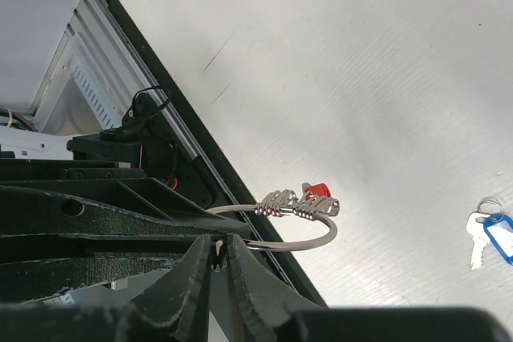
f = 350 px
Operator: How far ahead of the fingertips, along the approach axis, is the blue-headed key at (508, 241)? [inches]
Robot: That'd be 3 inches.
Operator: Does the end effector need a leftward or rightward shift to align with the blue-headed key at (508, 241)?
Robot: Right, I think.
